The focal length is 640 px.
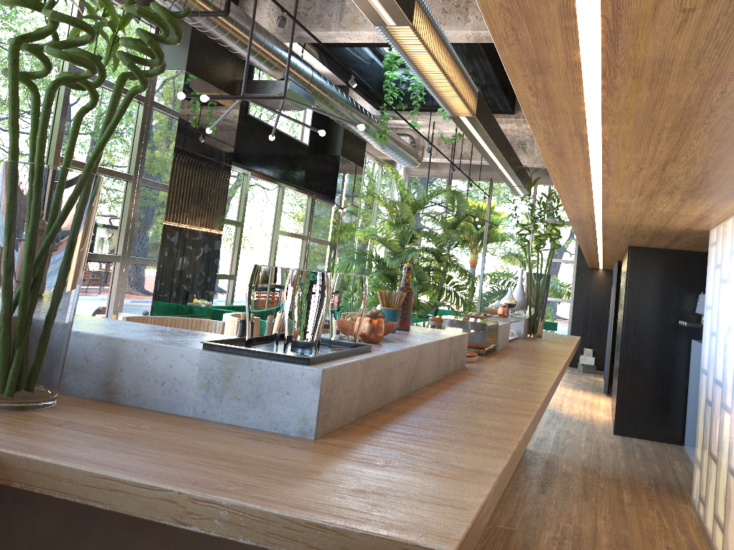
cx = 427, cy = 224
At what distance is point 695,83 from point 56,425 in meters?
1.73

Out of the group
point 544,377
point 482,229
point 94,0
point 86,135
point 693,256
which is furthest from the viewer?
point 482,229

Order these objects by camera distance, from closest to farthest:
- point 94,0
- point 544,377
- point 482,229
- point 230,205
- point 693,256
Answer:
point 94,0
point 544,377
point 693,256
point 230,205
point 482,229

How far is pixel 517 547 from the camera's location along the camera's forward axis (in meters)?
3.53

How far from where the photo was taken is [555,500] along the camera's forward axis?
14.4 ft

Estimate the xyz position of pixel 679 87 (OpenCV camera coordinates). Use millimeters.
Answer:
(707, -385, 1787)

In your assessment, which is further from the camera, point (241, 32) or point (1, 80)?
point (241, 32)

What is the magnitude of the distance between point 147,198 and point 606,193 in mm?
4722

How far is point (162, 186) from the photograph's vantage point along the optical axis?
6.38 m

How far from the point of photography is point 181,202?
6.57 meters

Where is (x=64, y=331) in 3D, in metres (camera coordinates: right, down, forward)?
(-0.79, 0.23, 1.38)

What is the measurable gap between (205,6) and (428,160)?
8277 millimetres

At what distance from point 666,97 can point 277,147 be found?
7.60 m

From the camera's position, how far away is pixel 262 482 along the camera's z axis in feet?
3.48

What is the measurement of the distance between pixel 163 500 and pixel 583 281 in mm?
12518

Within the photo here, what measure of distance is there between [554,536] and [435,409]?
2.44 meters

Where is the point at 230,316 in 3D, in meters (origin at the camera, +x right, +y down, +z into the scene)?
(-1.03, 0.49, 3.33)

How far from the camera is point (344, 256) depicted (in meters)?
10.2

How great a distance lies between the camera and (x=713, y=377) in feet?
13.9

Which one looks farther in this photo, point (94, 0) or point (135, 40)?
point (94, 0)

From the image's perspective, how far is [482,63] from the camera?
24.8 feet

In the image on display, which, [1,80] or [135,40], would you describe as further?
[1,80]

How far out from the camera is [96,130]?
19.6 feet
